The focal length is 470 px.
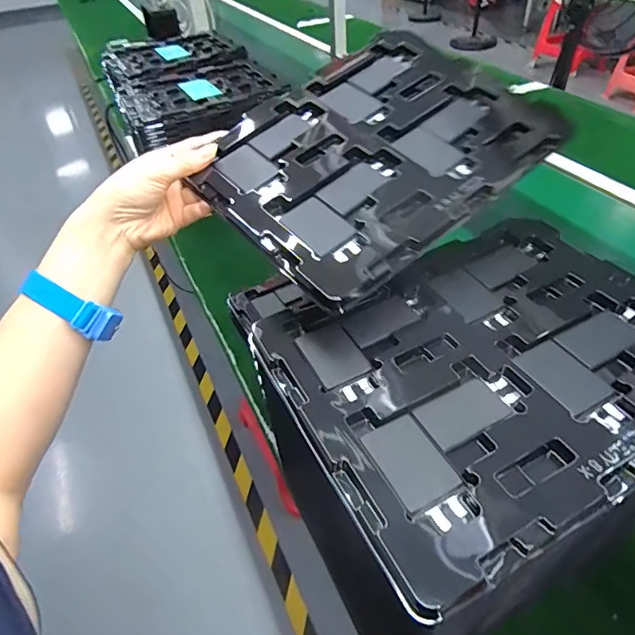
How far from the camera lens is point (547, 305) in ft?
1.139

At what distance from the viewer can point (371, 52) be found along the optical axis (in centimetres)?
45.9

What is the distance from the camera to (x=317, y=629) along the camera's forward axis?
105.1 cm

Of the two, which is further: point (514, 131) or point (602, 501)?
point (514, 131)

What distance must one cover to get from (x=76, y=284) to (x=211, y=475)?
1.037 metres

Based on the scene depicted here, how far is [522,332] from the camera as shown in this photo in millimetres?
332

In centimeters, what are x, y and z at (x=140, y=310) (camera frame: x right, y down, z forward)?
(-57.4, -2.2, 151.8)

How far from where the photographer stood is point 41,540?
0.746 m

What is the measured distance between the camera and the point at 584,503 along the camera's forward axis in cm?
23.9

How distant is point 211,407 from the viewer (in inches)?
58.96

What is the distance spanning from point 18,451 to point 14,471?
0.047 feet

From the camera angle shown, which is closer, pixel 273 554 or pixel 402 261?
pixel 402 261

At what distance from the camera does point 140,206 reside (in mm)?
379

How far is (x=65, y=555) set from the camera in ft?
2.505

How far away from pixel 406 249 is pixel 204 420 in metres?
1.265

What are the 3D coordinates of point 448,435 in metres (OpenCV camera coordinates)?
(0.079, 0.071, 0.281)

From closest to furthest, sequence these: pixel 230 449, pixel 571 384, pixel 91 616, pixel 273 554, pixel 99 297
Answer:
pixel 571 384, pixel 99 297, pixel 91 616, pixel 273 554, pixel 230 449

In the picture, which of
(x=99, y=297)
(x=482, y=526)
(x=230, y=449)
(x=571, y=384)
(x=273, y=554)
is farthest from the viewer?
(x=230, y=449)

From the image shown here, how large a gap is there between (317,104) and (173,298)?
1.555 meters

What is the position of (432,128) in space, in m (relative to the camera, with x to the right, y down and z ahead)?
(0.099, -0.162, 0.399)

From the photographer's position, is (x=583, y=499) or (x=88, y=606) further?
(x=88, y=606)

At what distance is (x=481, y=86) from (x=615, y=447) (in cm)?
32.7

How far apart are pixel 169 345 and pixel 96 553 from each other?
0.841 metres
